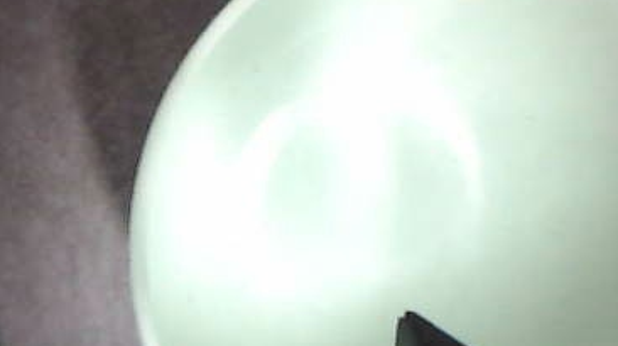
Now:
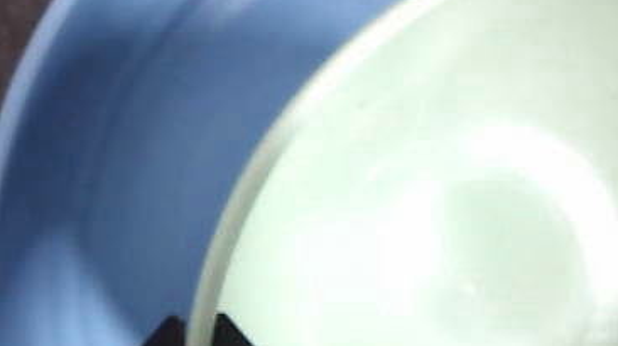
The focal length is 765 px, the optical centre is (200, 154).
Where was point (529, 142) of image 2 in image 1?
out of view
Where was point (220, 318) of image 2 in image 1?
on the gripper
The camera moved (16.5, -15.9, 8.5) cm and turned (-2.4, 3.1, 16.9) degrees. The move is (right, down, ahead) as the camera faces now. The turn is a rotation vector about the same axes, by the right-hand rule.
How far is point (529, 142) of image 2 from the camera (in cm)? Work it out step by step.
Match in image 1: out of view, so can't triangulate
Estimated depth ≈ 16.5 cm
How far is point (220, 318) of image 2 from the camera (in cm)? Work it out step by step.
Match in image 1: it moves with the camera, so can't triangulate
Estimated depth ≈ 11.9 cm
